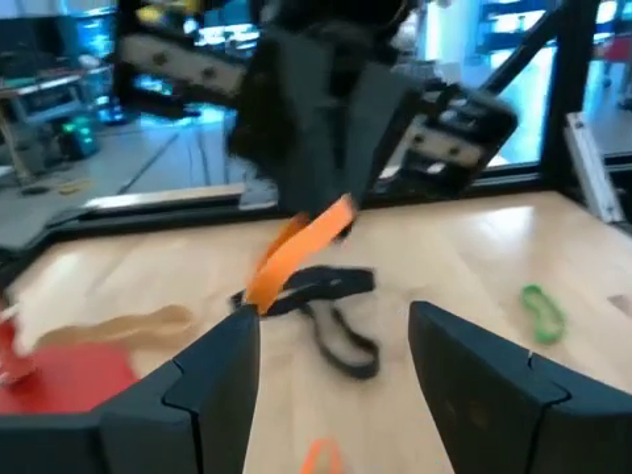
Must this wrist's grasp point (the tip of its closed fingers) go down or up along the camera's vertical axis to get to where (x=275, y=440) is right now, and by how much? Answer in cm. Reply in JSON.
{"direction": "down", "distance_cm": 11.6}

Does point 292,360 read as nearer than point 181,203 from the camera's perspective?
Yes

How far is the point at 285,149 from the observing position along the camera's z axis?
16.9 centimetres

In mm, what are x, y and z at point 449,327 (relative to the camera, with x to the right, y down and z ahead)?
(27, 18, 89)

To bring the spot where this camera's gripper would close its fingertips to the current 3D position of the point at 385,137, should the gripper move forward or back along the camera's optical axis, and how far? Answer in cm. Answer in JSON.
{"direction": "forward", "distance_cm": 6.6}

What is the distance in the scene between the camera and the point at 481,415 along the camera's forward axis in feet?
0.244

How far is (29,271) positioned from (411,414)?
0.507 meters

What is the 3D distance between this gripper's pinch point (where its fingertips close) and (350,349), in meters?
0.258

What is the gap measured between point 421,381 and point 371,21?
153mm

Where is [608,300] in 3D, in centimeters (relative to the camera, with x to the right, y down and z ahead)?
(25.7, 5.6, 38.6)

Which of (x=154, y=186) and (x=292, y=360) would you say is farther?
(x=154, y=186)

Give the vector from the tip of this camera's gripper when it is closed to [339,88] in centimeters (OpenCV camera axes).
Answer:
(0.6, -8.4, 7.6)

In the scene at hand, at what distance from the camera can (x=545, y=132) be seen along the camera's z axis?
59.3 cm

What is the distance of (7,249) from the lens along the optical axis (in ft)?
1.795

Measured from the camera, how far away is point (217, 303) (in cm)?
43.2

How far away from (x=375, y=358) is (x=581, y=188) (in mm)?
430

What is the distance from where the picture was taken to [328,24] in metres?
0.184

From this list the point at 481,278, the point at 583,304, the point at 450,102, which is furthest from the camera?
the point at 481,278

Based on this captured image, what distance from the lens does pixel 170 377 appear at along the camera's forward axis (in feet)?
0.218

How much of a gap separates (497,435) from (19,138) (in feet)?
17.234

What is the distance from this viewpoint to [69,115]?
15.126ft

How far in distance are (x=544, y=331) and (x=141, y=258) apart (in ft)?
1.481

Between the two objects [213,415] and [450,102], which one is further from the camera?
[450,102]

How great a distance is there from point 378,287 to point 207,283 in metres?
0.187

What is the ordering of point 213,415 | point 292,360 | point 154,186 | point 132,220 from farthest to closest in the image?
point 154,186 > point 132,220 > point 292,360 > point 213,415

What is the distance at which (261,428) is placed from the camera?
29.1 cm

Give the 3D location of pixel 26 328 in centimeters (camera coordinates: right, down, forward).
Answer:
(-29.7, 9.4, 41.8)
